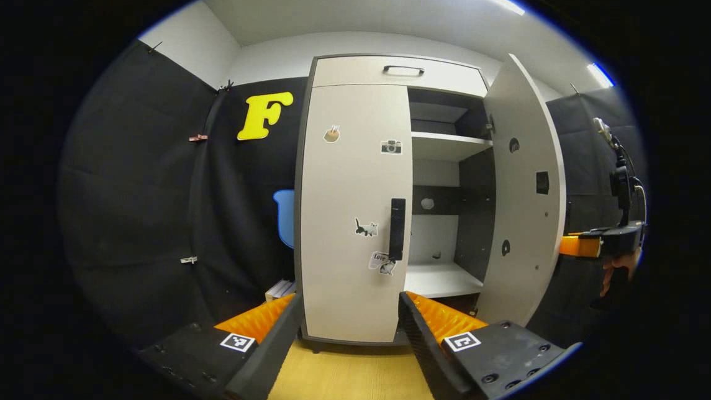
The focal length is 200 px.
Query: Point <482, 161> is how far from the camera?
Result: It's 0.519 m away.
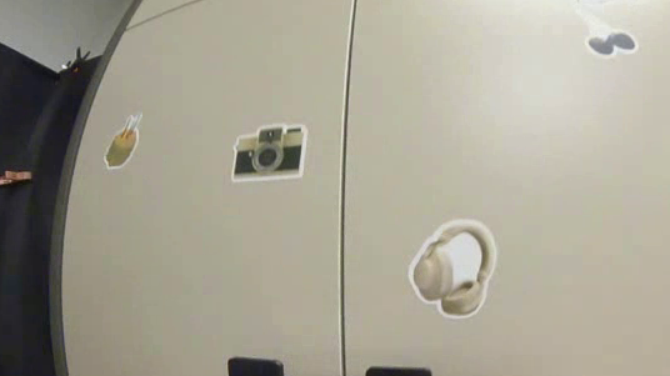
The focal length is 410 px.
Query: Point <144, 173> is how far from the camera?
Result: It's 0.287 m away.
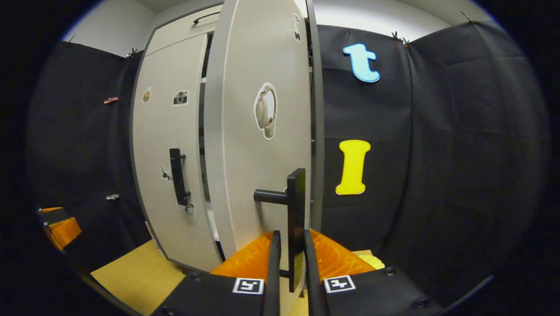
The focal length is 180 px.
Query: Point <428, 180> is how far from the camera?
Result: It's 0.313 m away.
